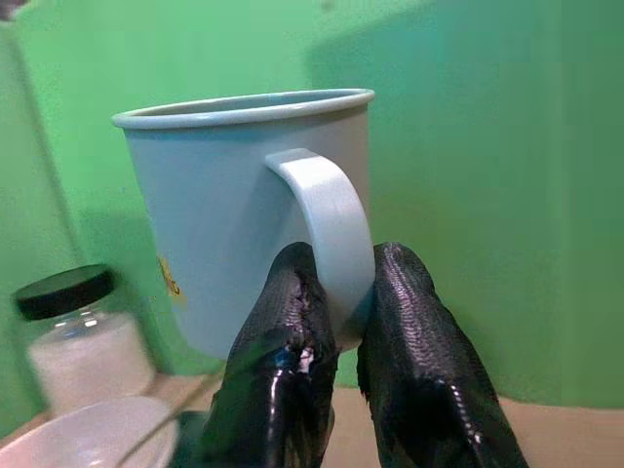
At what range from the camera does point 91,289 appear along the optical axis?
15.43 inches

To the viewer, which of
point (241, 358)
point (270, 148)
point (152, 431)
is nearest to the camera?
point (241, 358)

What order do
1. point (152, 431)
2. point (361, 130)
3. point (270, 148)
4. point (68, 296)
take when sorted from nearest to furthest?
point (270, 148), point (361, 130), point (152, 431), point (68, 296)

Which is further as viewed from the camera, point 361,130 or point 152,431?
point 152,431

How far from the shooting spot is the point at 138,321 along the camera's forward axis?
438mm

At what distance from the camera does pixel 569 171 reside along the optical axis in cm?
25.8

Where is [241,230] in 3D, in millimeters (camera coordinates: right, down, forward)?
(-20, 0, 111)

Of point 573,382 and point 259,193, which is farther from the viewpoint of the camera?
point 573,382

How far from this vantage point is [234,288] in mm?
121

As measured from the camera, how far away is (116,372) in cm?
40.8

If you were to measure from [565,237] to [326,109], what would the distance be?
9.37 inches

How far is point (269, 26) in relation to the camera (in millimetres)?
320

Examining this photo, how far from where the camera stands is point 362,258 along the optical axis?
0.076m

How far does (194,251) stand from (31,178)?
0.444 m

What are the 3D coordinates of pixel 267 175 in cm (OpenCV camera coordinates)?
(-1.2, -1.4, 10.3)

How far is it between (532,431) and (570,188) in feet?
0.578

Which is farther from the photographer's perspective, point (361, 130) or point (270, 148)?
point (361, 130)

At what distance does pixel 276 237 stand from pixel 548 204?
9.21 inches

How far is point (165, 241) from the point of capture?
0.129 m

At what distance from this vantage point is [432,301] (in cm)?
7.0

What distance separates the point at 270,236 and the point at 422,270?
4.6 cm

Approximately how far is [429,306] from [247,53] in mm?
321

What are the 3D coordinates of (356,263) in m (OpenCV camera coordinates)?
(0.008, 0.007, 0.075)
